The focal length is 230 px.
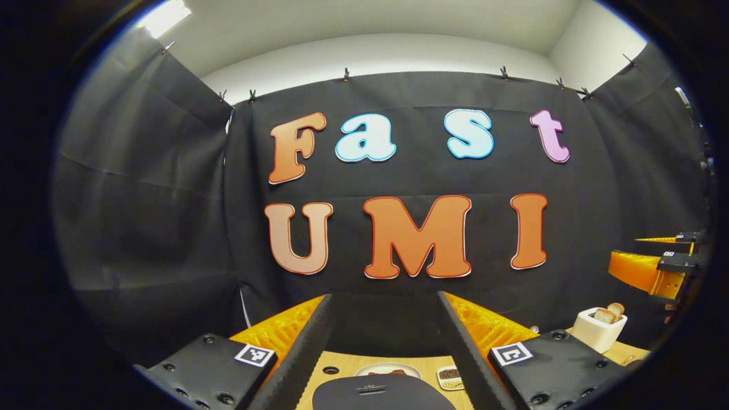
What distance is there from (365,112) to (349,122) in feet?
0.280

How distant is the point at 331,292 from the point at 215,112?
110.6cm

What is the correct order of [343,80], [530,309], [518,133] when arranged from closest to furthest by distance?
[530,309]
[518,133]
[343,80]

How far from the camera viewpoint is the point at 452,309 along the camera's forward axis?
0.113 metres

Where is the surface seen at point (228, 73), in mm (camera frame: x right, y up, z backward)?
(-1259, 1322, -1363)

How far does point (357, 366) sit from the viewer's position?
0.573 metres

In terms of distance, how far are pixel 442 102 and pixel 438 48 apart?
98.0 cm

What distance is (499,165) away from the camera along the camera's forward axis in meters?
0.658

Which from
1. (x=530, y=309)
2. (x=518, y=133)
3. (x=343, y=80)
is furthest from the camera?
(x=343, y=80)

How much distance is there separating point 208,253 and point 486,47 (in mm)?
2407

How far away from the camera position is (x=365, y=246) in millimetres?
726

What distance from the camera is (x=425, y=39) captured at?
1.252 meters

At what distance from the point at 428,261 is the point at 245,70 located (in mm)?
2031

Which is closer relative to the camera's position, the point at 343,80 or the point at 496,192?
the point at 496,192

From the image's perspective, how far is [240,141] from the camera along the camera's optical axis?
0.948 metres

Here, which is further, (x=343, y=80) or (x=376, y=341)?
(x=343, y=80)

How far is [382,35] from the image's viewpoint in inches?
52.29

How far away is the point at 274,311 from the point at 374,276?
1.878ft

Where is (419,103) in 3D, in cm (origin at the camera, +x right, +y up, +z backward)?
(21.2, 46.2, -78.1)

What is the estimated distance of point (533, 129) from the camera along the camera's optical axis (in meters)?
0.643

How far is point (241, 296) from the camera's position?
862 millimetres

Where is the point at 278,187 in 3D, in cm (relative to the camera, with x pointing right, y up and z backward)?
(-35.7, 8.0, -86.5)

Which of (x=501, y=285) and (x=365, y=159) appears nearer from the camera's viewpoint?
(x=501, y=285)
